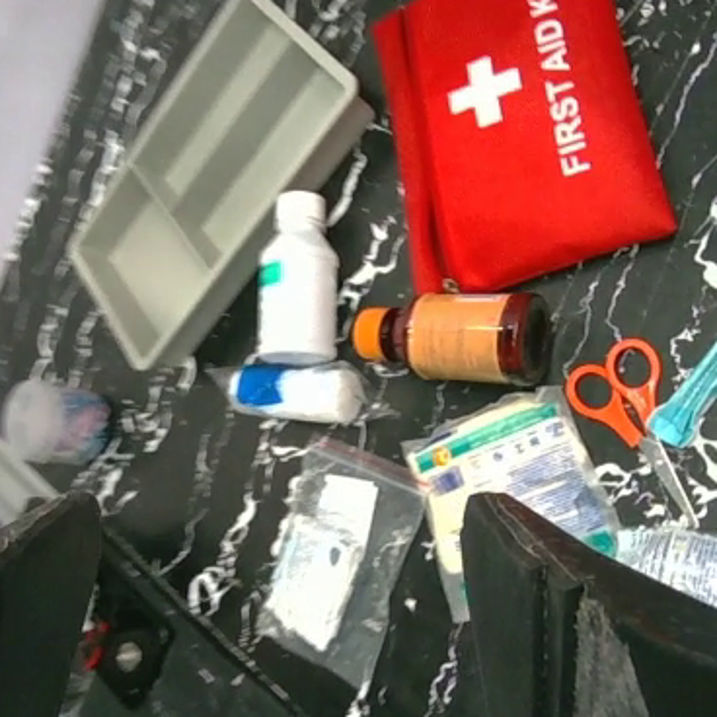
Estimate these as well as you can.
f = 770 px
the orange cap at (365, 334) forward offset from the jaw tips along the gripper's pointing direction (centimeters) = 22
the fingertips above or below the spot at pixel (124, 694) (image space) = above
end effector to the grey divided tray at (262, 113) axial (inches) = 16
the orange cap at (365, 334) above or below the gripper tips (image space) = above
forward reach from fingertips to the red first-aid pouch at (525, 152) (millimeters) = 258
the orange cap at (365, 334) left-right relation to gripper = right
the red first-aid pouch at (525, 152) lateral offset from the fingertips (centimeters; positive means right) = 11
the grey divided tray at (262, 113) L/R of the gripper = left
